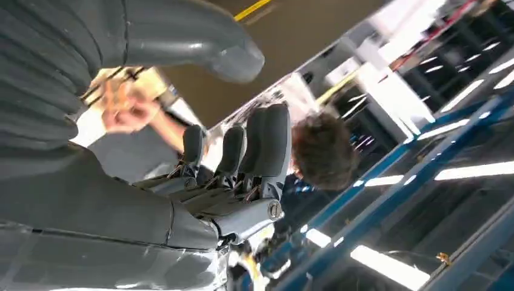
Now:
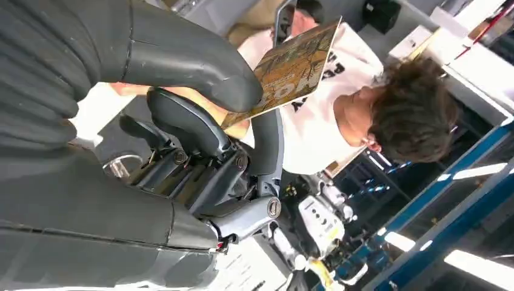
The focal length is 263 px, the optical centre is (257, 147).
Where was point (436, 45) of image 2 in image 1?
[362, 75]
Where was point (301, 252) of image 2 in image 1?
[235, 249]
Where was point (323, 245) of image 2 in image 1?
[255, 242]
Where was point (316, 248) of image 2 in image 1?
[248, 245]
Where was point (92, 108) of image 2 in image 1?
[81, 132]
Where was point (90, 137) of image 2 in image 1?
hidden
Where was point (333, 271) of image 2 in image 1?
[259, 264]
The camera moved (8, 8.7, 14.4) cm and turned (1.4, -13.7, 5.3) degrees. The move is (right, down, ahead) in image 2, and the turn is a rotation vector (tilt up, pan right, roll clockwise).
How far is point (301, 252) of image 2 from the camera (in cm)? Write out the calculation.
Match in image 1: (235, 249)
Lens distortion: small
Corrected for the turn = (235, 249) rotated by (-1.4, 13.7, -5.3) degrees = (308, 257)
Disparity in x = 308 - 301 = 7 px, too small to triangulate
Estimated depth ≈ 183.5 cm
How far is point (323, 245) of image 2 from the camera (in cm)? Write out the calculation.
Match in image 1: (255, 242)
Lens distortion: small
Corrected for the turn = (255, 242) rotated by (-1.4, 13.7, -5.3) degrees = (329, 249)
Disparity in x = 329 - 323 = 6 px, too small to triangulate
Estimated depth ≈ 180.9 cm
